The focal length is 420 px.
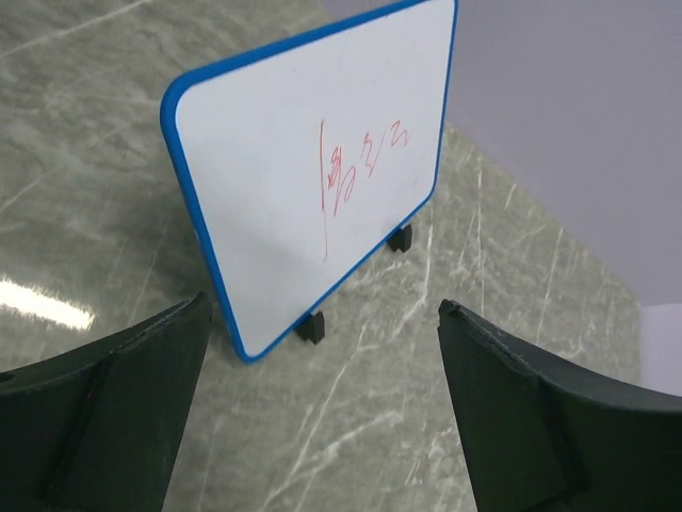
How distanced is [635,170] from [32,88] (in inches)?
27.32

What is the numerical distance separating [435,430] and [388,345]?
0.11m

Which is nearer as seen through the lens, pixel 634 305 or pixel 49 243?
pixel 49 243

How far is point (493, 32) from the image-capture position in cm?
45.5

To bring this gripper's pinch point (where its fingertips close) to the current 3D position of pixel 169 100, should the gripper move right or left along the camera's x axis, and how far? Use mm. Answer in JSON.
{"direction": "left", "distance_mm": 70}

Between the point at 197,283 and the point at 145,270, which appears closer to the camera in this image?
the point at 145,270

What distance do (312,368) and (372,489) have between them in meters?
0.13

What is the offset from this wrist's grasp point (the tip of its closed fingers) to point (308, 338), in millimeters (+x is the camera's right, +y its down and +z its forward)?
(-22, 53, 222)

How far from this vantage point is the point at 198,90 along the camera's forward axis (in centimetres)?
19.4

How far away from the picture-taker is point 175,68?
350mm

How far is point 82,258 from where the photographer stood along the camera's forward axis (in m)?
0.28

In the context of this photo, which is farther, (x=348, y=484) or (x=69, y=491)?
(x=348, y=484)

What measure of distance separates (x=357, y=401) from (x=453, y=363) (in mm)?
289

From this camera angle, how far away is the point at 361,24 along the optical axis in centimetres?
26.9

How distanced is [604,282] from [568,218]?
0.624ft

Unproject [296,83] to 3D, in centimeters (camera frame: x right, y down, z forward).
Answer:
(-2.5, -10.2, 24.3)

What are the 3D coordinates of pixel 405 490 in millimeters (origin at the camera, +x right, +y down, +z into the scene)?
(66, 231, 413)

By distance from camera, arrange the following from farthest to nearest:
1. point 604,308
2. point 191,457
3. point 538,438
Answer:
point 604,308 > point 191,457 > point 538,438

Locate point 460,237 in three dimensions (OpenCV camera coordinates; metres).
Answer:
(0.160, -0.028, 0.548)

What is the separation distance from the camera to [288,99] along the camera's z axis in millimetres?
243

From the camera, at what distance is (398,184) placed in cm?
40.3

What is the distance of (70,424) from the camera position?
0.07 metres

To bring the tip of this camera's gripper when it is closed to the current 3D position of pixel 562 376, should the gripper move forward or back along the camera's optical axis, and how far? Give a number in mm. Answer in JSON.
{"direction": "back", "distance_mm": 68}

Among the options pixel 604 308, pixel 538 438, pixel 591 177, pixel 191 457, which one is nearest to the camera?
pixel 538 438

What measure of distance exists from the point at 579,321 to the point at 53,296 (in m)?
0.74

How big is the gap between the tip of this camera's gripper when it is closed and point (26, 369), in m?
0.09

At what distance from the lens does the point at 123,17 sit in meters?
0.33
